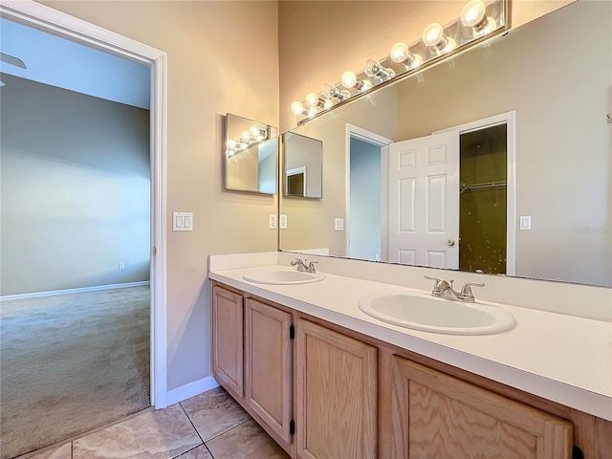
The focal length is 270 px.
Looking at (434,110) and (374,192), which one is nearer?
(434,110)

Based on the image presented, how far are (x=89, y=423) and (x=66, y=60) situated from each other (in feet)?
13.6

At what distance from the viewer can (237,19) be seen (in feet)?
6.31

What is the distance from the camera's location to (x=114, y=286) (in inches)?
183

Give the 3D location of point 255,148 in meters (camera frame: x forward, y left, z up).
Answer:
(2.02, 0.37, 0.60)

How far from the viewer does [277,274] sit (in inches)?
70.7

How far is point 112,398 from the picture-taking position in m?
1.68

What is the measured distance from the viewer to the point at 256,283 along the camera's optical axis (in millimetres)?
1377

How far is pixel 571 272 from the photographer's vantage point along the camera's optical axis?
915 mm

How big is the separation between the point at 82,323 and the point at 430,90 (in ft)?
12.6

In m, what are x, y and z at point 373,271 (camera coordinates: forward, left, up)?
(1.48, -0.37, -0.23)

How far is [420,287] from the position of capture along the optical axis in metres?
1.27

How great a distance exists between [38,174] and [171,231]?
3.92 m

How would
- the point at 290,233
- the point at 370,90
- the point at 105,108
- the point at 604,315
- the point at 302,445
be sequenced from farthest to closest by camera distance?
the point at 105,108
the point at 290,233
the point at 370,90
the point at 302,445
the point at 604,315

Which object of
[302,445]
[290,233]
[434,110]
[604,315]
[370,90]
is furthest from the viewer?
[290,233]

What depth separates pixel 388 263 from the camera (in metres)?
1.42

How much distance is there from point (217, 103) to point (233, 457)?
78.5 inches

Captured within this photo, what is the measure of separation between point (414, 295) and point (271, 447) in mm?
1012

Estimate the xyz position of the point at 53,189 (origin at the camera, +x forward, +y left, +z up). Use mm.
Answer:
(4055, 3759, 590)

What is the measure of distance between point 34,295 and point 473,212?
5.52 m

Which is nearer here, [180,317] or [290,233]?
[180,317]

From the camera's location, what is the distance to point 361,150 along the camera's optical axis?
1.60m

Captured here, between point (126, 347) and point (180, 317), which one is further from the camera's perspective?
point (126, 347)
